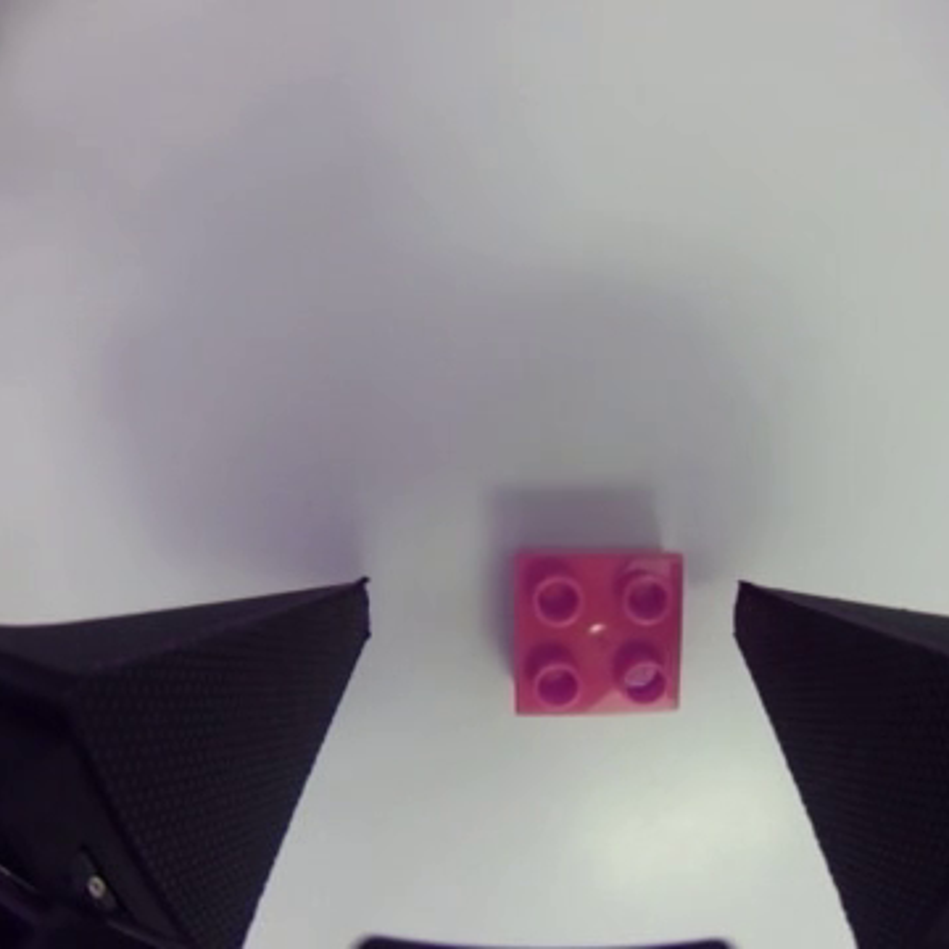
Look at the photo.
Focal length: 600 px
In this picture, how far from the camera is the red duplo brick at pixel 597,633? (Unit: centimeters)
Roughly 10.5 cm

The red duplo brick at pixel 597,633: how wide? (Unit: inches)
Roughly 1.2 in

